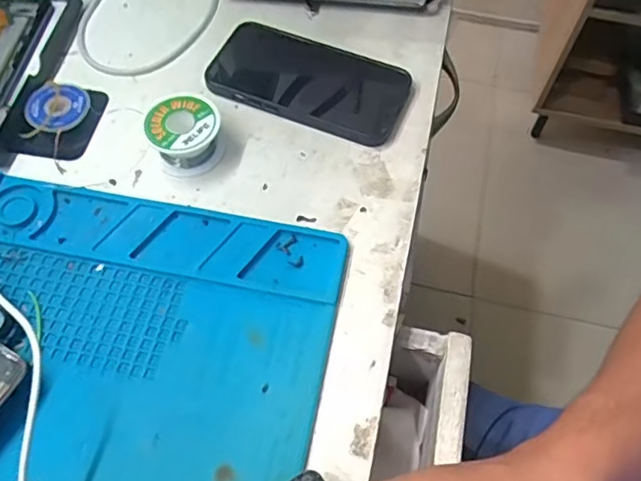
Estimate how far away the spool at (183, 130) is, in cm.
40.5
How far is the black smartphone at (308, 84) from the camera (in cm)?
44.3
